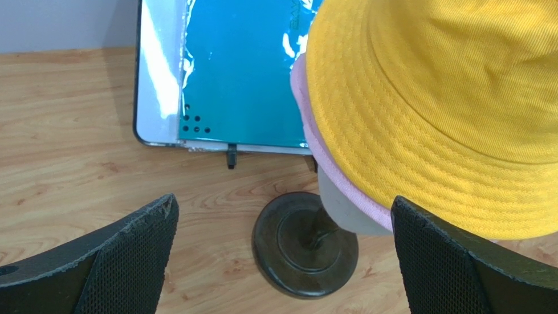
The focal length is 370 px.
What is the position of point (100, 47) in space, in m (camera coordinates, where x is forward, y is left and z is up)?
(0.635, 0.306, 0.187)

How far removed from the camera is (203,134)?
526 millimetres

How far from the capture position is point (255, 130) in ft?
1.792

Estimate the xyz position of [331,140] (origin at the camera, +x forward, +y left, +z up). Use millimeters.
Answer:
(217, -31, 10)

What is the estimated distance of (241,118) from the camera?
0.539 m

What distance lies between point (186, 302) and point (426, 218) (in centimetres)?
41.2

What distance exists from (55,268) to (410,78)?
17.1cm

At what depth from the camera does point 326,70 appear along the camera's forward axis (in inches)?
8.91

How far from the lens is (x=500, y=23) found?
15.1 cm

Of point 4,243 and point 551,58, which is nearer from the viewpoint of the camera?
point 551,58

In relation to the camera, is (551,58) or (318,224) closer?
(551,58)

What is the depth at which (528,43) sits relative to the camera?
0.485 feet

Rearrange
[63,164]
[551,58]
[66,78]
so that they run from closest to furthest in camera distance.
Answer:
[551,58] < [63,164] < [66,78]

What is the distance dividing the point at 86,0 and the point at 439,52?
56.5 centimetres

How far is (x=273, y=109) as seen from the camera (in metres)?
0.550

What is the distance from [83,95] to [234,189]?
0.279 m

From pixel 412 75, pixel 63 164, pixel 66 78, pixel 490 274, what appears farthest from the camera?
pixel 66 78

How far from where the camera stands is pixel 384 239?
0.580m

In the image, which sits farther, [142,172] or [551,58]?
[142,172]

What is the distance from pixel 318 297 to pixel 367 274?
3.68 inches

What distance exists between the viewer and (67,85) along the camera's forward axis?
1.904 feet

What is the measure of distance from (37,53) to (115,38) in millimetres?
122

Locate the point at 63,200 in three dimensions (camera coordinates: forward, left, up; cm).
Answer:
(48.6, 28.2, -5.7)
